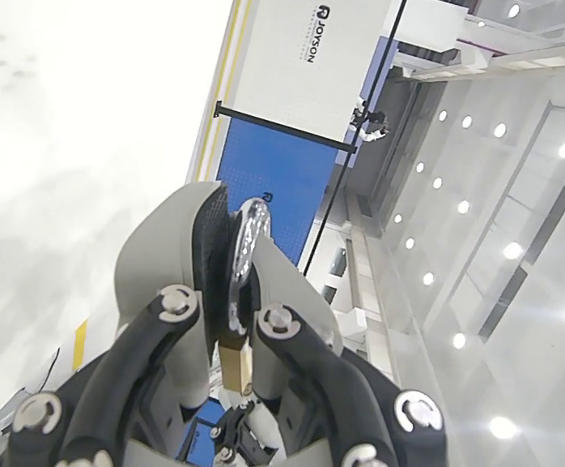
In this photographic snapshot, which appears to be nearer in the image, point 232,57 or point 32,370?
point 32,370

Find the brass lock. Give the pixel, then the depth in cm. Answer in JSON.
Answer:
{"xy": [249, 254], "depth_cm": 11.6}

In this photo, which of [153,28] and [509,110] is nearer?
[153,28]

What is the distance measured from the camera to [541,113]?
4.769 metres

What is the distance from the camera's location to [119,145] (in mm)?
373

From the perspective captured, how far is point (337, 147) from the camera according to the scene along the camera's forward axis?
345.3cm

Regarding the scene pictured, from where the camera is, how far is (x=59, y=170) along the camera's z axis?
287 millimetres

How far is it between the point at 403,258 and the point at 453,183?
151.4cm

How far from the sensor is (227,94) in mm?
3327

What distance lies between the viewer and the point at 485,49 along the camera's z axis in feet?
16.061

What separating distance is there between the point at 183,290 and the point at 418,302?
6.680 metres

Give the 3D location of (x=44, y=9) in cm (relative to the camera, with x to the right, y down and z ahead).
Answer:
(-14.1, -13.4, 20.9)

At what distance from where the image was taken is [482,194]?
547.4 centimetres

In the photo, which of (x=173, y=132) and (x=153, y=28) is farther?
(x=173, y=132)

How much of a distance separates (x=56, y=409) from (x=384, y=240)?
24.648ft

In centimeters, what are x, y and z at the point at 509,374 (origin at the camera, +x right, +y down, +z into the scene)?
(246.9, 154.0, 443.1)

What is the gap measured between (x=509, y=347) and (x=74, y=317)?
16.662 ft

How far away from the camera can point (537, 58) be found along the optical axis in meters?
4.261
